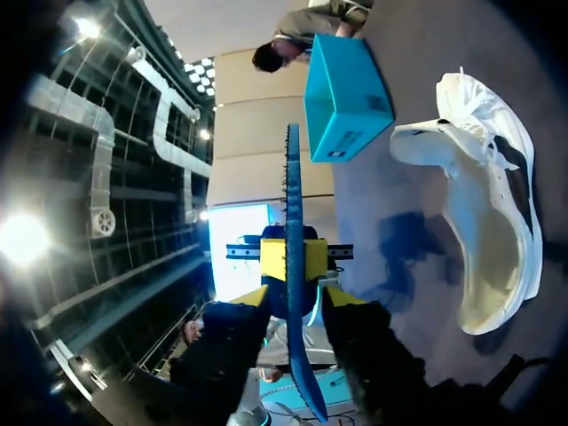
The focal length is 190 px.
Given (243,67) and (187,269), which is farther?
(187,269)

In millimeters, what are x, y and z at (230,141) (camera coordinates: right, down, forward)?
(-806, -934, 2038)

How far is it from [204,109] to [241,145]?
4987 millimetres

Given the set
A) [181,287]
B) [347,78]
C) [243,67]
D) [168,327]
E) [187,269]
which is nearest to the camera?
[347,78]

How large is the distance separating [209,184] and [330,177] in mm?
1362

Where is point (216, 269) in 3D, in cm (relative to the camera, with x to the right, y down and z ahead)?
(-84.3, 53.2, 178.1)

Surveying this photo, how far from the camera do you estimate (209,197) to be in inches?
75.77

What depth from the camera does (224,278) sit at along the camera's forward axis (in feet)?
5.84

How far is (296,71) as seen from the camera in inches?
78.07

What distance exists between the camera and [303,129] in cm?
207.3

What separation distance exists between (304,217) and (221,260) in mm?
988

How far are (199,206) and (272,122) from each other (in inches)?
195.57

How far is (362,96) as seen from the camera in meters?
0.32

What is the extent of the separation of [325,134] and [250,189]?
1.63 meters

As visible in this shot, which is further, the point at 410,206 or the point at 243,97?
the point at 243,97

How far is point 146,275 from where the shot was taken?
138.58 inches

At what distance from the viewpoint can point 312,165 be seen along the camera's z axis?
1976mm

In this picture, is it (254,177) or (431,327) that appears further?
(254,177)

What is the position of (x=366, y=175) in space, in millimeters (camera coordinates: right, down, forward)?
(213, -131, 529)

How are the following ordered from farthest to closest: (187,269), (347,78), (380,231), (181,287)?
1. (187,269)
2. (181,287)
3. (380,231)
4. (347,78)

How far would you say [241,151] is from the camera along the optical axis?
6.676 feet

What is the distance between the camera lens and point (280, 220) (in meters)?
1.92

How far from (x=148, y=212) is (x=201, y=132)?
3269mm
